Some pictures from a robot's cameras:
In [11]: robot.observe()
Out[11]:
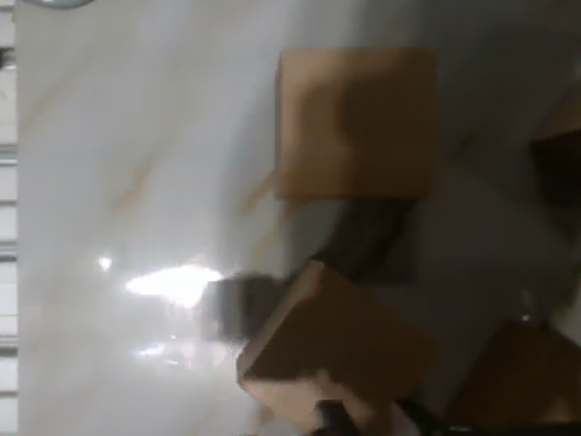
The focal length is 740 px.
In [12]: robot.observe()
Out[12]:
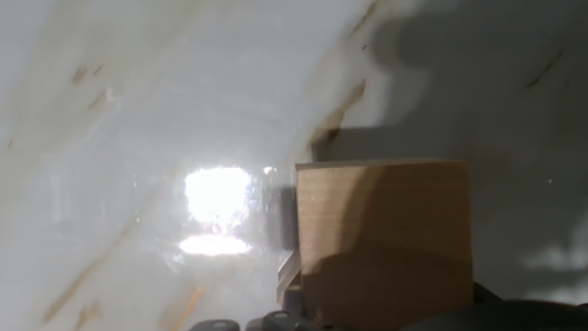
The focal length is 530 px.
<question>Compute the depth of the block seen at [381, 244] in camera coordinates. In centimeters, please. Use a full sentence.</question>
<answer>The block seen at [381, 244] lies at roughly 19.1 centimetres from the camera.</answer>
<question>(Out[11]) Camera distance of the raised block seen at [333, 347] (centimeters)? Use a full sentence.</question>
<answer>The distance between the camera and the raised block seen at [333, 347] comes out to 29.6 centimetres.</answer>
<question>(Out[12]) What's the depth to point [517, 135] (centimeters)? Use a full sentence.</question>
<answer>From where the picture was taken, point [517, 135] is about 30.4 centimetres away.</answer>
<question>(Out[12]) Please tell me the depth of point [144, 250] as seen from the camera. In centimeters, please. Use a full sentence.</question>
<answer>Along the camera's viewing axis, point [144, 250] is 30.4 centimetres out.</answer>
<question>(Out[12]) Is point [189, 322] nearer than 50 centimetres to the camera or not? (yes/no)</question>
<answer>yes</answer>
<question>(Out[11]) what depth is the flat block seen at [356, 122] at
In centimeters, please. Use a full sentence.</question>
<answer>The camera sees the flat block seen at [356, 122] at a depth of 29.6 centimetres.</answer>
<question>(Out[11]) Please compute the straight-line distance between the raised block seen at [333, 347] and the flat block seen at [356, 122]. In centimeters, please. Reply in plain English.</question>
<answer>Straight-line distance, the raised block seen at [333, 347] to the flat block seen at [356, 122]: 9.0 centimetres.</answer>
